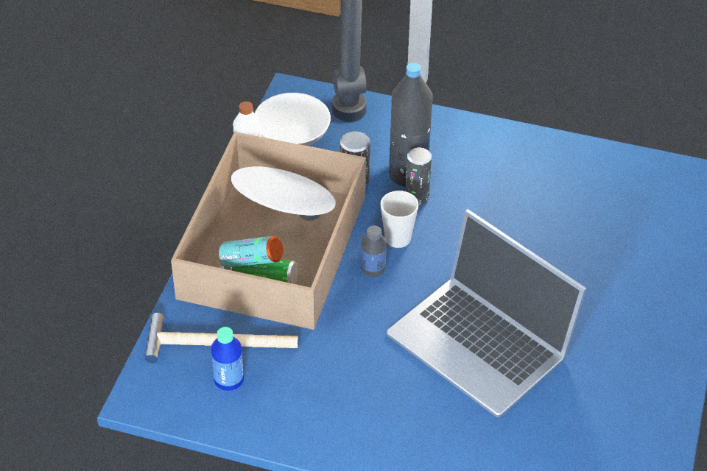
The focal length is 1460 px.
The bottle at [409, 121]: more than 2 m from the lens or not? Yes.
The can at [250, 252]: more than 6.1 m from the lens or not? No.
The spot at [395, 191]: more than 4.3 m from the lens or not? No.
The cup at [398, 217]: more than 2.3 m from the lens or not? Yes.
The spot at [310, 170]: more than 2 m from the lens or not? Yes.
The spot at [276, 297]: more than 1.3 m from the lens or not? Yes.
